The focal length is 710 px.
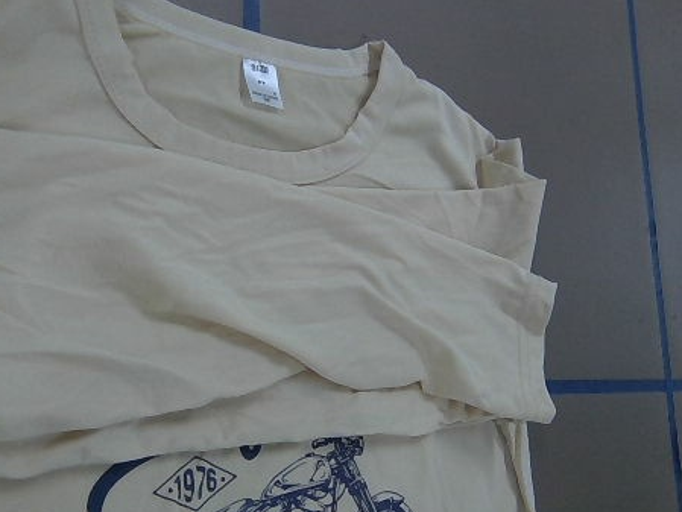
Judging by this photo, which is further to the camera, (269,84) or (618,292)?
(618,292)

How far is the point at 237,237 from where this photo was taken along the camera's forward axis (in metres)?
0.340

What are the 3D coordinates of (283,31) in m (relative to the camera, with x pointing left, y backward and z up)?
(0.031, -0.387, 0.121)

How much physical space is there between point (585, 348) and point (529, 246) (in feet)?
0.366

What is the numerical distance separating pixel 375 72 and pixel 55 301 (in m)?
0.234

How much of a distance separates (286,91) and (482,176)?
15.5cm

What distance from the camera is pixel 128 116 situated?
0.316m

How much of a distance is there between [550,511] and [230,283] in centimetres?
27.2

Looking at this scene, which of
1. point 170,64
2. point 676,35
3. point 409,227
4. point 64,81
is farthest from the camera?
point 676,35

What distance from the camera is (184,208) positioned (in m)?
0.324

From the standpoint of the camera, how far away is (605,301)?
21.39 inches

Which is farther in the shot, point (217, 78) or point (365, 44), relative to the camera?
point (365, 44)

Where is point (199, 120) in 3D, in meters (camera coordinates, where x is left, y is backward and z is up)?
(0.068, -0.340, 0.065)

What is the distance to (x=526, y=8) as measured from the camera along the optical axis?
546 millimetres

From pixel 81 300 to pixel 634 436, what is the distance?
428mm

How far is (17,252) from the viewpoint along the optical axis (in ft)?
0.894

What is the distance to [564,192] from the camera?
0.534 metres

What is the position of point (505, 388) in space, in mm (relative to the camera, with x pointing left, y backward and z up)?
(-95, -409, -77)

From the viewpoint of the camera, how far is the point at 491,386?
0.406m

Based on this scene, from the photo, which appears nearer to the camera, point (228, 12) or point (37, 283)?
point (37, 283)

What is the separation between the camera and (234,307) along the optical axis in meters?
0.328

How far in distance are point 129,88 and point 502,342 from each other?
25.3cm

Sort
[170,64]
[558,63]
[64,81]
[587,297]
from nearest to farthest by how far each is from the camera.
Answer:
[64,81], [170,64], [587,297], [558,63]
